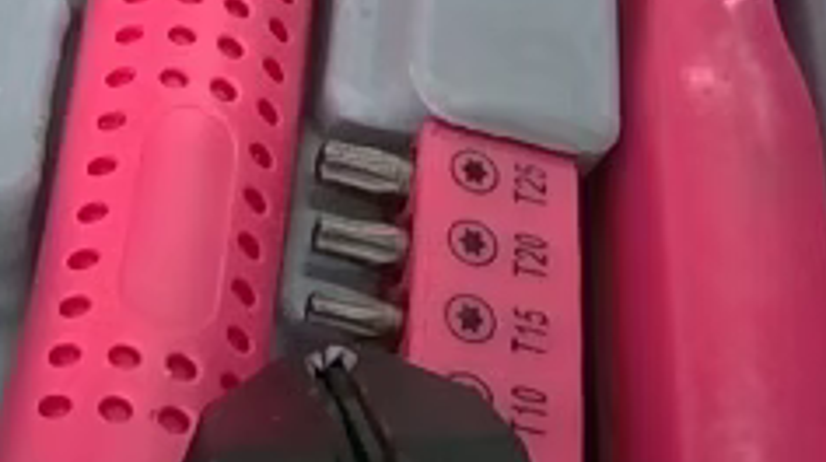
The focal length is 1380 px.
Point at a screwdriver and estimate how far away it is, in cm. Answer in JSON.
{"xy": [176, 152], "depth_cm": 11.3}
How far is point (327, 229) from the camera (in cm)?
11.9
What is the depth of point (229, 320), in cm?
10.8
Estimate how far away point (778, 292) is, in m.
0.115
